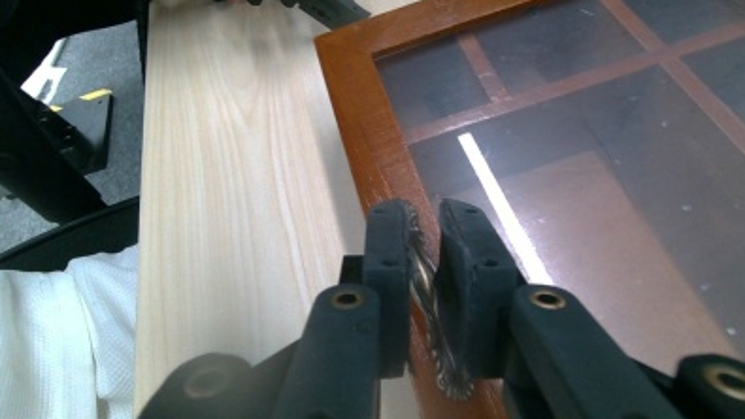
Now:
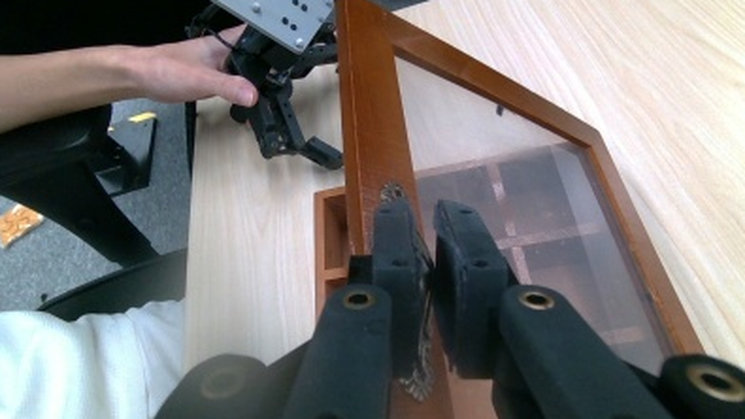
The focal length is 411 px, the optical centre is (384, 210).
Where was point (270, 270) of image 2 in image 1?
[264, 164]
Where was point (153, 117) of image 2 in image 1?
[109, 94]
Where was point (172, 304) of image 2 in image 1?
[127, 249]
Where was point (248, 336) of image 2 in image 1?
[236, 252]
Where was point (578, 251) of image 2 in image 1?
out of view
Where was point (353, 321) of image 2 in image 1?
on the gripper
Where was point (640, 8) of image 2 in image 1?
out of view
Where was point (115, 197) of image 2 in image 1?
hidden
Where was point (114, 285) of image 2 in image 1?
[53, 245]
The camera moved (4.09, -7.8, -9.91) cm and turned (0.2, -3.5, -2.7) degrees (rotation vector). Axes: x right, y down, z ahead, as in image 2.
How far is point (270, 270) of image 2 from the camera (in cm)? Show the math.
In image 1: (264, 164)
Lens distortion: small
With the camera's turn undone = (264, 164) rotated by (-0.2, 3.5, 2.7) degrees = (293, 161)
Shift in y = 161 − 270 = -109 px
Pixels from centre = 161 − 210 = -49 px
Depth = (focal length × move down − pixels from centre × move ahead) ÷ shift = (411 × (-7.8) − (-49) × (-9.91)) ÷ (-109) = (-3205.8 − 485.59) ÷ (-109) = -3691.39 ÷ (-109) = 33.9 cm
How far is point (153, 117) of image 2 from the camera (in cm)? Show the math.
In image 1: (109, 94)
Lens distortion: small
With the camera's turn undone = (109, 94) rotated by (-0.2, 3.5, 2.7) degrees = (150, 88)
Shift in y = 88 − 117 = -29 px
Pixels from centre = 88 − 210 = -122 px
Depth = (focal length × move down − pixels from centre × move ahead) ÷ shift = (411 × (-7.8) − (-122) × (-9.91)) ÷ (-29) = (-3205.8 − 1209.02) ÷ (-29) = -4414.82 ÷ (-29) = 152.2 cm
